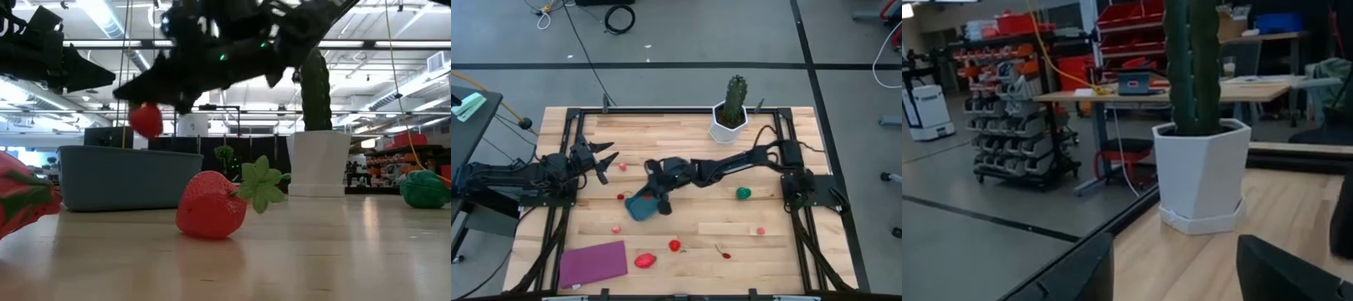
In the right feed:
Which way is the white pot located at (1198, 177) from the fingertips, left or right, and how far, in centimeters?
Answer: The left-right offset of the white pot located at (1198, 177) with respect to the end effector is 6.2 centimeters to the right.
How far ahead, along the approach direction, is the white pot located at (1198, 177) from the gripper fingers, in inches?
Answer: Along the gripper's pointing direction, the white pot located at (1198, 177) lies ahead of the fingertips by 14.9 inches.
